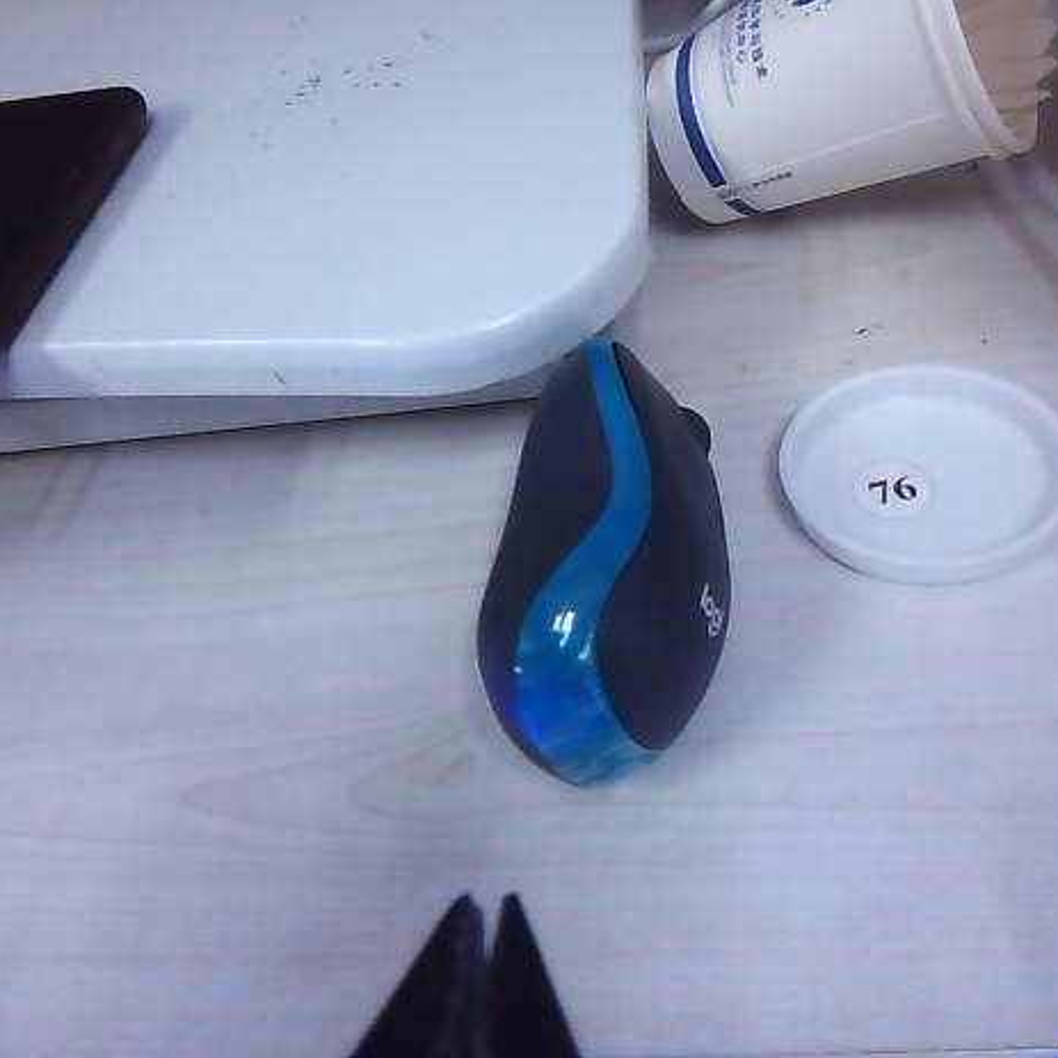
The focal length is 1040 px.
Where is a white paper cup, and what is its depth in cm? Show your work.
Position in the image: (832, 87)
Endpoints: (650, 119), (968, 44)
Size in pixels = √((968 - 650)² + (119 - 44)²) = 327 px
True size ≈ 8.7 cm
Depth = focal length · true size / size in pixels = 1040 · 8.7 / 327 = 27.7 cm
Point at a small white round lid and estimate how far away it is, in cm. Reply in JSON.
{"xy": [933, 471], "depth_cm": 25.1}
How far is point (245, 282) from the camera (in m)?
0.26
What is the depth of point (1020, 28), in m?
0.28
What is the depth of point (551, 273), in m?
0.24
